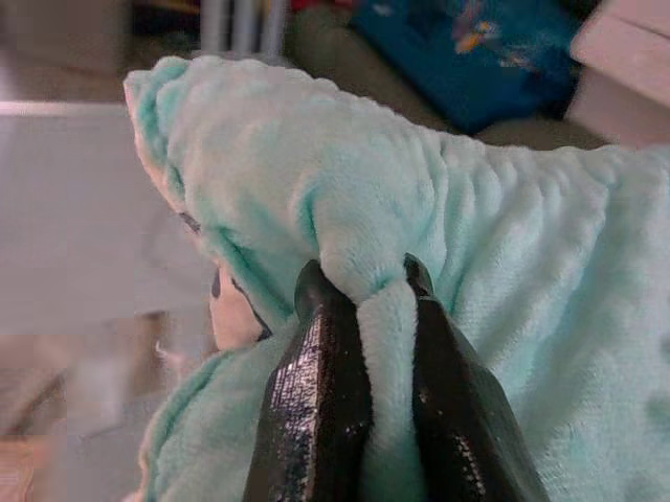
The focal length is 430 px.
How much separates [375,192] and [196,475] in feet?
0.215

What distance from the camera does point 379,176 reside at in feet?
0.300

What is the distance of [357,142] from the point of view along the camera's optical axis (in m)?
0.097

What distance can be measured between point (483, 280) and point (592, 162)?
0.324 ft

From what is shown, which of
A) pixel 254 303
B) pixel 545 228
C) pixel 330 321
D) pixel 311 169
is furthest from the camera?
pixel 545 228

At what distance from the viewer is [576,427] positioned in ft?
0.283

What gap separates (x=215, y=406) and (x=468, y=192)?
0.093 m

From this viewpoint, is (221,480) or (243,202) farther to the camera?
(243,202)

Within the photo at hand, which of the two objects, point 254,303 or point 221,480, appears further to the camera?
point 254,303

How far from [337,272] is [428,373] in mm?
23

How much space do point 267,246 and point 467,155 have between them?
0.260ft

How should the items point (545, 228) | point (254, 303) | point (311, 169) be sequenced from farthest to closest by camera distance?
point (545, 228) > point (254, 303) > point (311, 169)

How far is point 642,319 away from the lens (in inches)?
4.28

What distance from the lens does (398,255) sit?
80 mm

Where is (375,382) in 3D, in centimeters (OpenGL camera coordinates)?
(0.5, -1.8, -6.1)

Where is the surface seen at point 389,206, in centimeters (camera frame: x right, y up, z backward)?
(1.0, 1.0, -8.7)

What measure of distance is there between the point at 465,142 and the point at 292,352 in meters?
0.111

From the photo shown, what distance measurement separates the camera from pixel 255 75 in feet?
0.460

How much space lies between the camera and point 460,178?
5.28 inches

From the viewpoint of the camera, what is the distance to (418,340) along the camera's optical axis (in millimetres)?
66

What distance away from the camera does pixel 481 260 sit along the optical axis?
0.116 metres

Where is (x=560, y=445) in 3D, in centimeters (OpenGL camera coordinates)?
(4.3, -3.8, -8.3)
